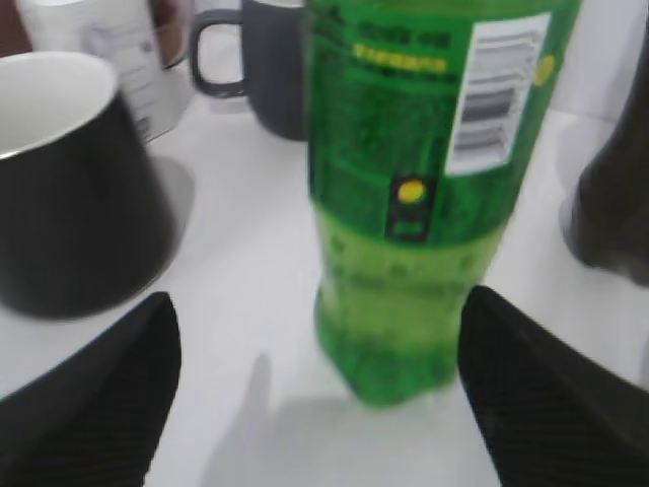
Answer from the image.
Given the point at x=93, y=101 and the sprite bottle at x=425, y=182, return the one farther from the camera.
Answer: My answer is the point at x=93, y=101.
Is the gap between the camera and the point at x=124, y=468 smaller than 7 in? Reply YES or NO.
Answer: YES
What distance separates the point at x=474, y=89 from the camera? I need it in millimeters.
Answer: Around 96 mm.
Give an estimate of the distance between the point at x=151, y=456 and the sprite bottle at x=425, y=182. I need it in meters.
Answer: I get 0.082 m.
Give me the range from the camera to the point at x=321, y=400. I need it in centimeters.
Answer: Roughly 17.9 cm.
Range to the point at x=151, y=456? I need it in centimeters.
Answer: About 10.4 cm from the camera.
